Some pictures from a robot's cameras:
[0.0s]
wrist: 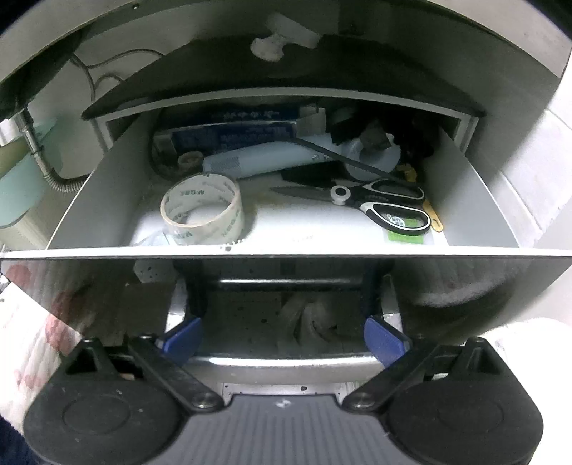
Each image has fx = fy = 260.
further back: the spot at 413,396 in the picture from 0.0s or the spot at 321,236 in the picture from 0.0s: The spot at 321,236 in the picture from 0.0s
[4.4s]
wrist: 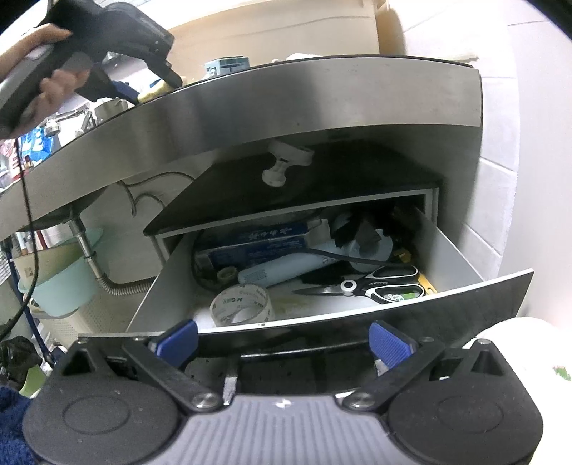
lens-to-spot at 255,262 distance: 46.3 cm
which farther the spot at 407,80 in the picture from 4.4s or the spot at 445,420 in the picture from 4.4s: The spot at 407,80 in the picture from 4.4s
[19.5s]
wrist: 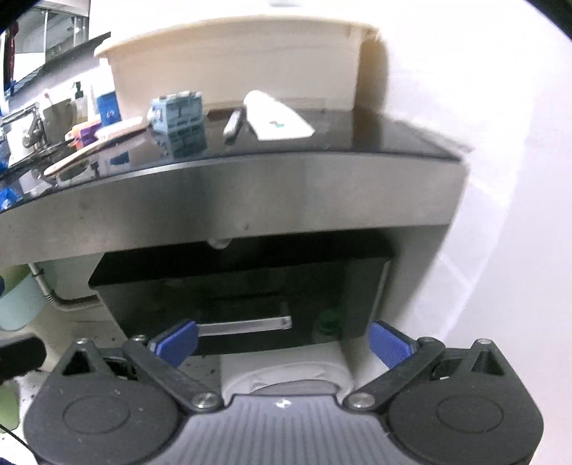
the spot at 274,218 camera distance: 22.0 cm
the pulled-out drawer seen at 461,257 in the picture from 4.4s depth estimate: 26.0 cm
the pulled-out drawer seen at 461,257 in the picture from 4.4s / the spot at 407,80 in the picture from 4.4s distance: 20.1 cm
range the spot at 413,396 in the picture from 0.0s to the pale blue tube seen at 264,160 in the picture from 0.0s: 30.0 cm
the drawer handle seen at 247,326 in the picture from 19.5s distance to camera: 37.6 cm
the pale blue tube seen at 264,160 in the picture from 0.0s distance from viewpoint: 30.6 cm
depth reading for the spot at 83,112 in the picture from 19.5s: 47.0 cm
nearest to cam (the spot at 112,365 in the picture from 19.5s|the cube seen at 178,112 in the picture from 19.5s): The spot at 112,365 in the picture from 19.5s
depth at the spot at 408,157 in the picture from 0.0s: 30.8 cm
